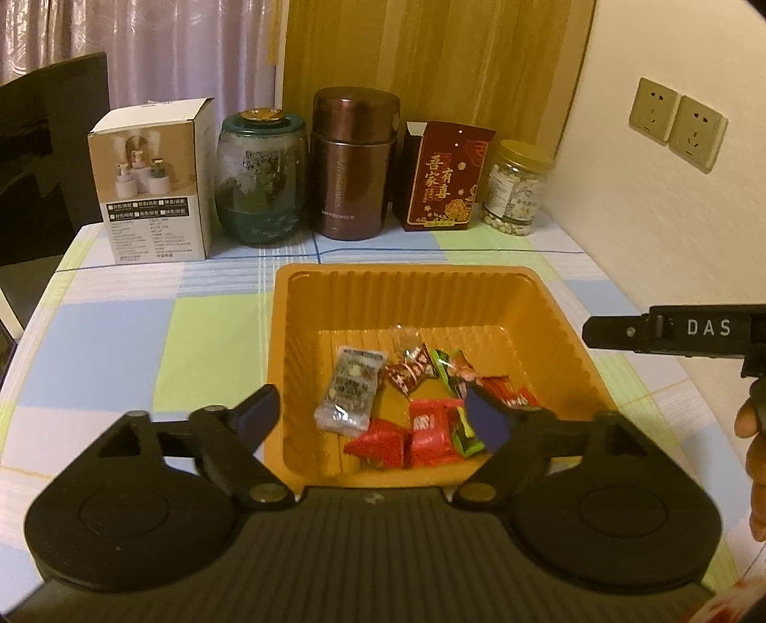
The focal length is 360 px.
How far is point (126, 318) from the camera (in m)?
0.32
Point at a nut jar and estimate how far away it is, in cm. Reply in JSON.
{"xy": [517, 187], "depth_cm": 50.2}
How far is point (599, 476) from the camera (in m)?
0.06
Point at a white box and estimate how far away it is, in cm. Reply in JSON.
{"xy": [153, 182], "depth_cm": 32.5}
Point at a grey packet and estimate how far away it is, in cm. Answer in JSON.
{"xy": [351, 388], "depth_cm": 28.2}
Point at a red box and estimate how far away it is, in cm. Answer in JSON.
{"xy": [445, 178], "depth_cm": 46.6}
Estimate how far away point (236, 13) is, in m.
0.82
